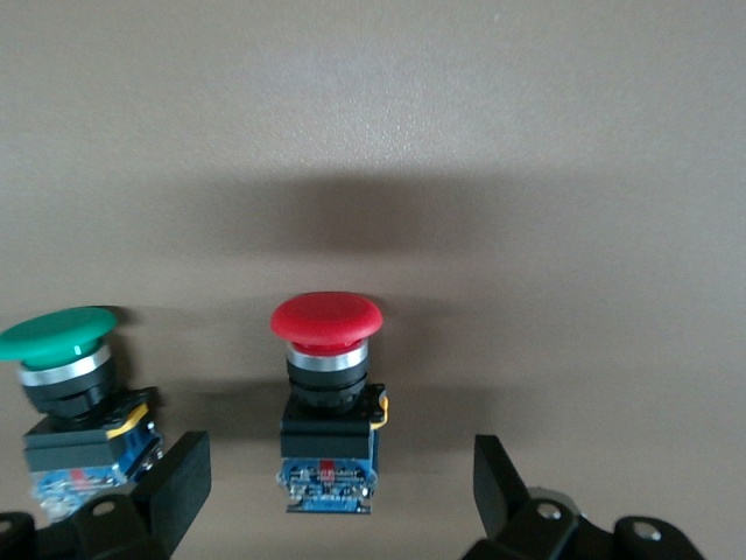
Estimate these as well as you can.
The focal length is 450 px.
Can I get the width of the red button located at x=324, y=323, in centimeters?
3.8cm
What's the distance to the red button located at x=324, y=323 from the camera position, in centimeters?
15.1cm
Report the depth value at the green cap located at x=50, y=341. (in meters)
0.154m
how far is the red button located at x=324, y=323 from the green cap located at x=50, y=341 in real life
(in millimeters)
95mm
